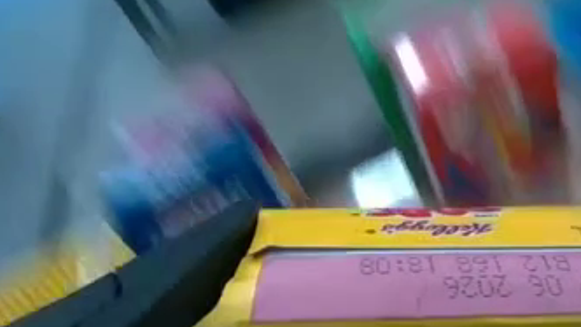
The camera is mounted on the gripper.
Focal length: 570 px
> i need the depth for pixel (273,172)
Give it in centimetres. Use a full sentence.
The estimated depth of pixel (273,172) from the camera is 31.7 cm.
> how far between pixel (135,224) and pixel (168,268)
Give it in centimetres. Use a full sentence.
Taking depth into account, pixel (135,224) and pixel (168,268) are 23.1 cm apart.
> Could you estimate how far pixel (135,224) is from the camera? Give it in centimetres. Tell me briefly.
The scene depth at pixel (135,224) is 30.4 cm.
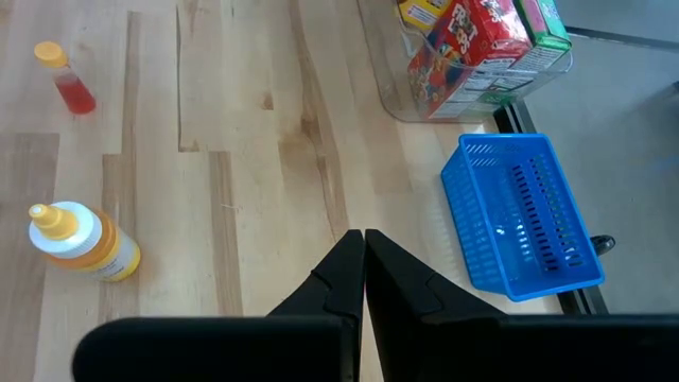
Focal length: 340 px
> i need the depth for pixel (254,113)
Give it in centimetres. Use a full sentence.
The estimated depth of pixel (254,113) from the camera is 33.5 cm.
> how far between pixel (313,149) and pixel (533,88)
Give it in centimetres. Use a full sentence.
Taking depth into account, pixel (313,149) and pixel (533,88) are 22.3 cm apart.
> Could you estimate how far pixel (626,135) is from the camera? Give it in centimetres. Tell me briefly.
The scene depth at pixel (626,135) is 164.9 cm.
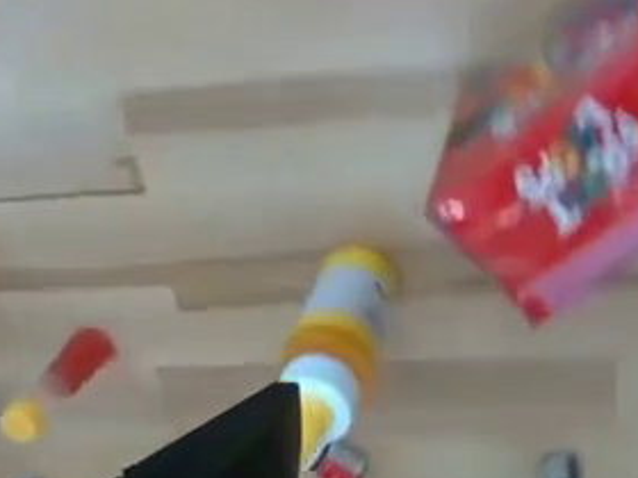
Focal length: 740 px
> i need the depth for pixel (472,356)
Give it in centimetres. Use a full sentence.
The estimated depth of pixel (472,356) from the camera is 32.9 cm.
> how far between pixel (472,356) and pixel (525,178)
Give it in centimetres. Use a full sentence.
Taking depth into account, pixel (472,356) and pixel (525,178) are 17.8 cm apart.
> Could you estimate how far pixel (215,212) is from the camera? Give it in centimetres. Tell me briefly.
The scene depth at pixel (215,212) is 32.7 cm.
